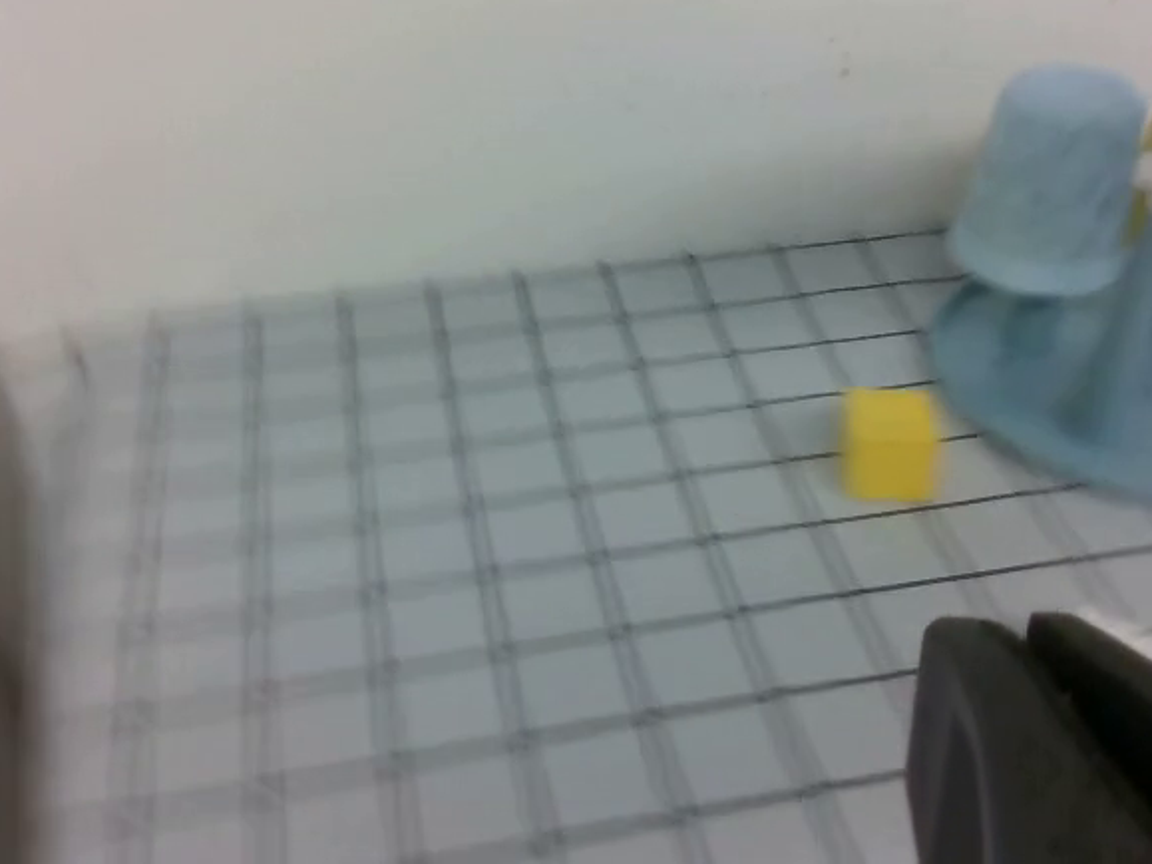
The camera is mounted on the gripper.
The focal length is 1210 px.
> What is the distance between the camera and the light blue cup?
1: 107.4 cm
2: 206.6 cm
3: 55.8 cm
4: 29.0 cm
3
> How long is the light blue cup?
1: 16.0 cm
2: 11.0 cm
2
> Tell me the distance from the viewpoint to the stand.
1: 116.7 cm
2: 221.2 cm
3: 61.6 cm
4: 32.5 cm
3
